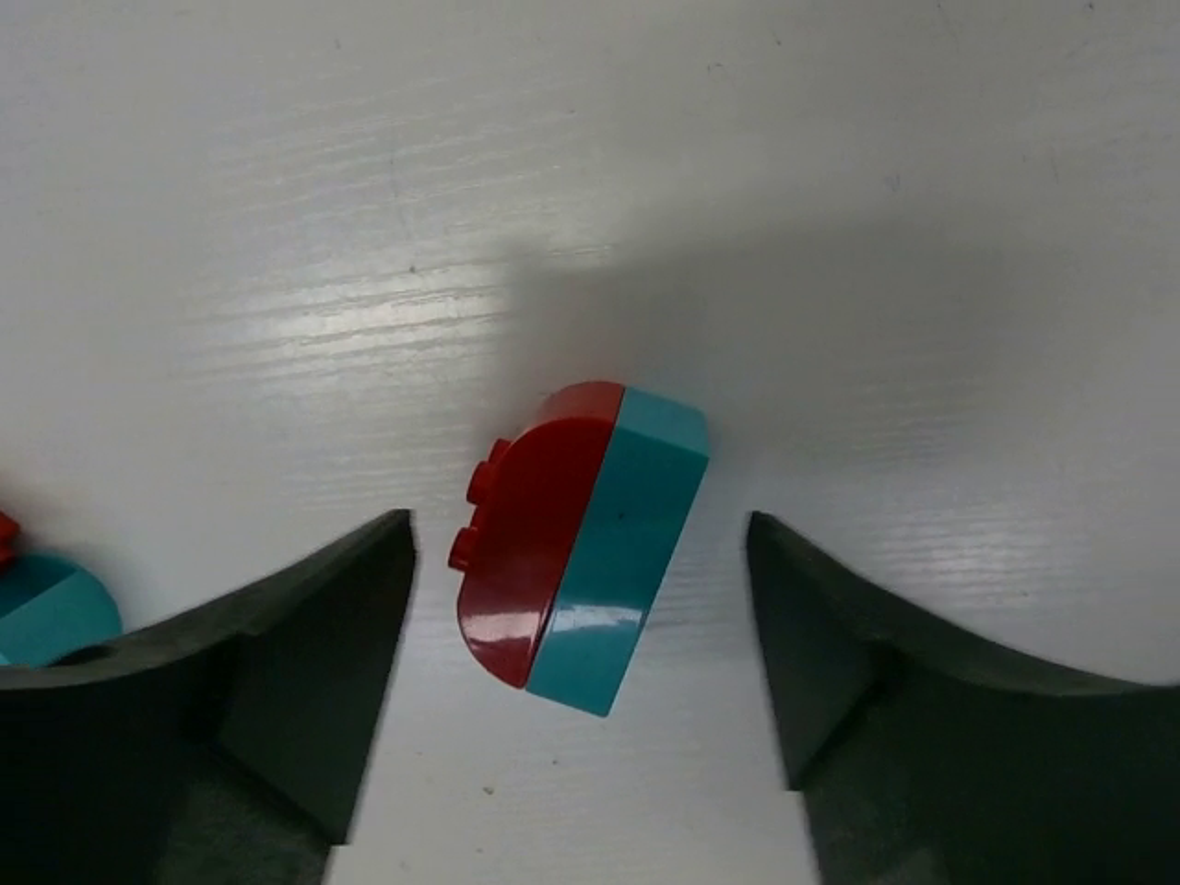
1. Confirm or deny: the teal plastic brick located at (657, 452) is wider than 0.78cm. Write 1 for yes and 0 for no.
1
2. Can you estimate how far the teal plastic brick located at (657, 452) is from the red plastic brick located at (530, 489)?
~2.6cm
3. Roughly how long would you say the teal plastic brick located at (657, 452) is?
~6.8cm
